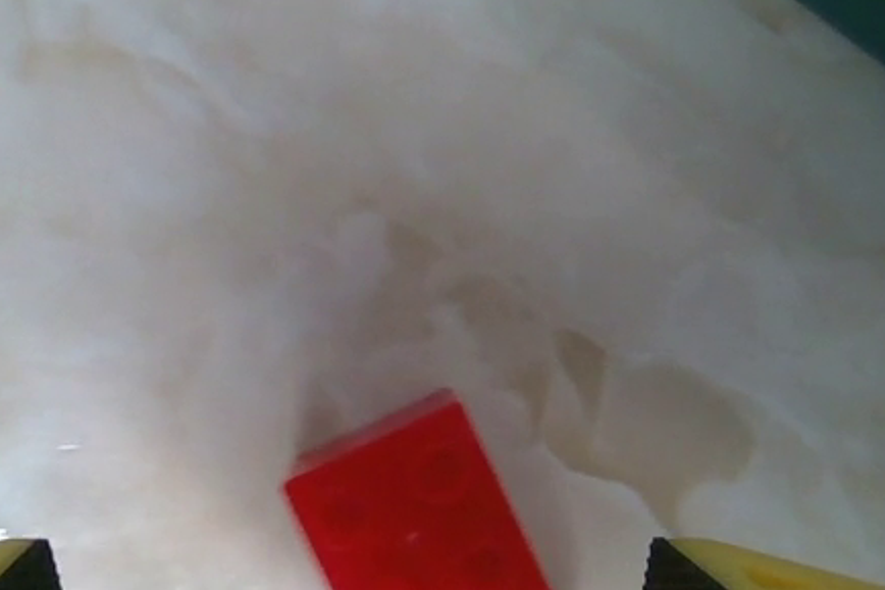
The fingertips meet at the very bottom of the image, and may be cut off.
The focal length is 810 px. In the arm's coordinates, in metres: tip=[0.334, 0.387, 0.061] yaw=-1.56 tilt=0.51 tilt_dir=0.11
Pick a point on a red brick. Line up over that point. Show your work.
Red brick: at (423, 550)
Where the gripper would land: (363, 514)
Gap right in the image: about 0.010 m
Gap up in the image: about -0.005 m
Image right, in the arm's axes = (cos(yaw), sin(yaw)) = (cos(-1.56), sin(-1.56)) = (0.011, -1.000)
Image up, in the arm's axes = (-sin(yaw), cos(yaw)) = (1.000, 0.011)
Move = gap right * image right + gap up * image up = 0.010 * (0.011, -1.000) + (-0.005) * (1.000, 0.011) = (-0.005, -0.010) m
Target = tip + move = (0.334, 0.387) + (-0.005, -0.010) = (0.329, 0.377) m
Length of the move = sqrt((-0.005)^2 + (-0.010)^2) = 0.011 m
Lined up to begin with (within 0.02 m)? 0.011 < 0.02, so yes
